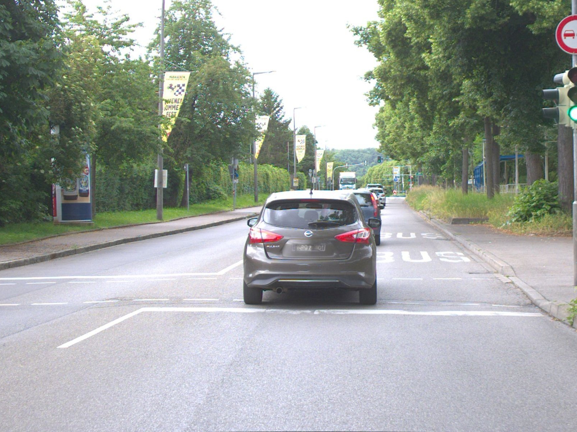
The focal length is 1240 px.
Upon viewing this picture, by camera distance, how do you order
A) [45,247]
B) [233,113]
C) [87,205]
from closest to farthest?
[45,247]
[87,205]
[233,113]

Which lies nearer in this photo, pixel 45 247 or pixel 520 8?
pixel 45 247

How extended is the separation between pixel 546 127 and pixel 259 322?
81.3 ft

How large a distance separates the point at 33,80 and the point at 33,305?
1480cm

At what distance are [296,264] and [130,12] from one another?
35.4m

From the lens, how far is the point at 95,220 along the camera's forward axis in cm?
4457

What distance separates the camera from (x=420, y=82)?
48.6 meters

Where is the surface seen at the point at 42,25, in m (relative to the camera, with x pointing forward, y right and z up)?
(33.38, -6.63, 5.11)

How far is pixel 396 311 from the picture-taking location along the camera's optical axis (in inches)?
616

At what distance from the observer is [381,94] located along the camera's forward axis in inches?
2006

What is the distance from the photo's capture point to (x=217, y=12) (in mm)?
76185

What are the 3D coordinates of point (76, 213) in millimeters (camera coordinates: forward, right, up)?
(44444, -7613, 96)

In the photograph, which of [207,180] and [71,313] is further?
[207,180]

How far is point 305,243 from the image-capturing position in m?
15.4

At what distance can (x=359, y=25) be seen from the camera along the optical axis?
161ft

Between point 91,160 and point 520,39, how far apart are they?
48.2ft

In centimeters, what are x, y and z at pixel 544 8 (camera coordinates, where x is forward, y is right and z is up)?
(3073, 638, 516)

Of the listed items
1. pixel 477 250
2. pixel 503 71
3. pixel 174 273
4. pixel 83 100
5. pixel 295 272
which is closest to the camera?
pixel 295 272

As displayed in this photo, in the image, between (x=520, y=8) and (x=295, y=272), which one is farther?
(x=520, y=8)

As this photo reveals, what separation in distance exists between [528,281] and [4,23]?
16.6m

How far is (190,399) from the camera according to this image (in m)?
9.27

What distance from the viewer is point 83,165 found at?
4097 centimetres

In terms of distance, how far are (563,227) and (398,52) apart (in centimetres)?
1696
